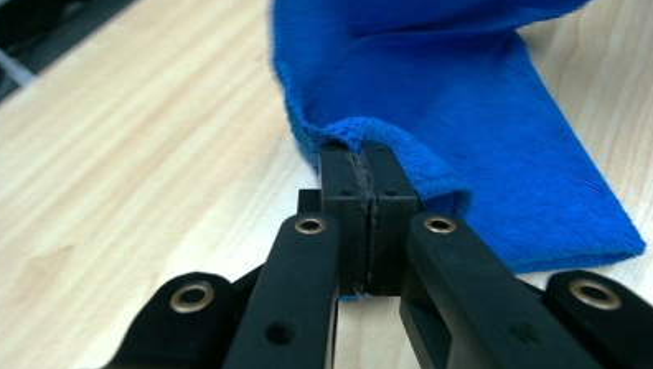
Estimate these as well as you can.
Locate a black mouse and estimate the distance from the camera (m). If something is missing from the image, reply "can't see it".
can't see it
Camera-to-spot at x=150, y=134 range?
0.249 meters
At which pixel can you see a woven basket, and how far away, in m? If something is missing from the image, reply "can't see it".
can't see it
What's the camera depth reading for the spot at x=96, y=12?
1.719 meters
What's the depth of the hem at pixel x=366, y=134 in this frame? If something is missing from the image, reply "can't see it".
0.142 meters
